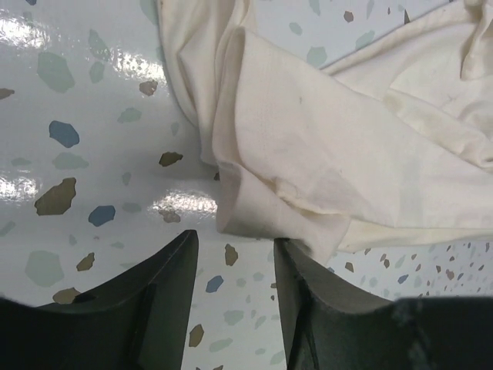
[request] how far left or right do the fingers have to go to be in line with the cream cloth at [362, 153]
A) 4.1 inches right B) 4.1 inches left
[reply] A)
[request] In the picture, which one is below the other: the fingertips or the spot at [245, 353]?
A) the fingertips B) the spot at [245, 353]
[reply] B)
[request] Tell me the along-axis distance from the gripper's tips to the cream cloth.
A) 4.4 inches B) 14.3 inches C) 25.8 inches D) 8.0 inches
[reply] A)
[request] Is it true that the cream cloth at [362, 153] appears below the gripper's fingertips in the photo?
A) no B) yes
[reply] A)
